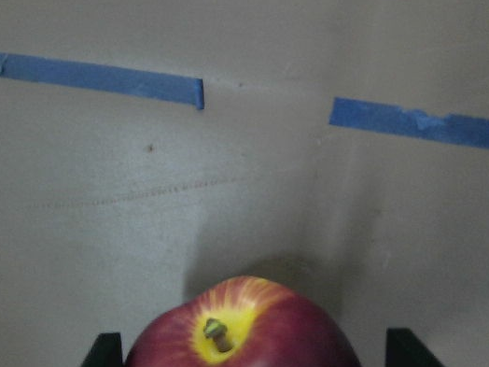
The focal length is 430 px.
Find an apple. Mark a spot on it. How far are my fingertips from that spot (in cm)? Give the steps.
Where the fingertips would meet: pixel (251, 341), depth ≈ 16.0 cm
Apple: pixel (249, 345), depth ≈ 12.8 cm
Ahead = object depth - fingertip depth = 12.8 - 16.0 = -3.2 cm
Right of the fingertips ≈ -0.3 cm
Down from the fingertips ≈ -1.1 cm
Distance = √(ahead² + right² + down²) = √((-3.2)² + (-0.3)² + (-1.1)²) = 3.4 cm
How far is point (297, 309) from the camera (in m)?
0.135
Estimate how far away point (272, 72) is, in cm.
15.5
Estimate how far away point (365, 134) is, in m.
0.151
